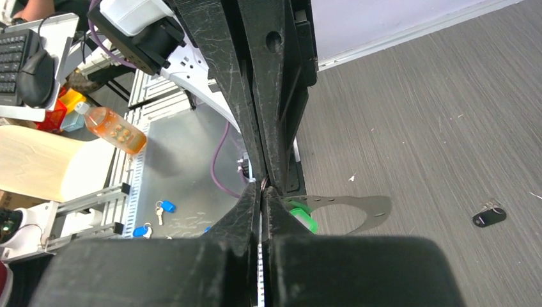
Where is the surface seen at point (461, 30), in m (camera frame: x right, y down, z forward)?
(0.451, -0.294, 0.634)

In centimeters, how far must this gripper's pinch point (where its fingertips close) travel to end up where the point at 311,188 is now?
45.6

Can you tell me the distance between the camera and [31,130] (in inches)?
59.24

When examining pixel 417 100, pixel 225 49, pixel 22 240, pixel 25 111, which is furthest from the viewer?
pixel 22 240

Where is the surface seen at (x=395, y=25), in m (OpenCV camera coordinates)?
(0.346, -0.354, 0.740)

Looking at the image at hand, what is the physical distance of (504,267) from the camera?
41.8 centimetres

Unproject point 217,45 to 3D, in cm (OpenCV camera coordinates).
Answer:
(-2.4, -5.4, 13.4)

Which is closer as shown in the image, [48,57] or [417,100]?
[48,57]

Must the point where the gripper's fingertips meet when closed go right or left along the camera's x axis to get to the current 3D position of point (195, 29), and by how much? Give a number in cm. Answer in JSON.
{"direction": "left", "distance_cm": 3.2}

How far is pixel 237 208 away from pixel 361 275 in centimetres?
7.8

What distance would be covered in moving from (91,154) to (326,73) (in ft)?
4.705

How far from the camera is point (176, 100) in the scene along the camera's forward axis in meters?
0.904

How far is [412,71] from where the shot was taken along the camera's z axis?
2.072 ft

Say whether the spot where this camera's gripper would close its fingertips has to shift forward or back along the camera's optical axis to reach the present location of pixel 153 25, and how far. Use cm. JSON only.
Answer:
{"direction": "forward", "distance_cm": 28.0}

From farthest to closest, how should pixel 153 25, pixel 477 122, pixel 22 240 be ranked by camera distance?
pixel 22 240, pixel 477 122, pixel 153 25

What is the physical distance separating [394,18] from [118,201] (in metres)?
0.907

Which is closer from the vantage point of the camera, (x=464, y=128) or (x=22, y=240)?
(x=464, y=128)

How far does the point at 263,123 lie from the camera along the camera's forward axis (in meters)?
0.142

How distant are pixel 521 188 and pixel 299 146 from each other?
0.407 meters

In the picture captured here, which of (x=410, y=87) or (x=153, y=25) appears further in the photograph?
(x=410, y=87)

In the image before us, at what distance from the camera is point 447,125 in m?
0.546

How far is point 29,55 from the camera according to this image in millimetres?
501

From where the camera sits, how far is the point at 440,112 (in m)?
0.565

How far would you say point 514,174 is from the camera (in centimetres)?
46.7

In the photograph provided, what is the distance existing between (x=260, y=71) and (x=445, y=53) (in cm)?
66.4

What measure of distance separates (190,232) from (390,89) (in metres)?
0.572

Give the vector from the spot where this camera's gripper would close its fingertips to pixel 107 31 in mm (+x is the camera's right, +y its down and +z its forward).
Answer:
(-228, -199, 245)
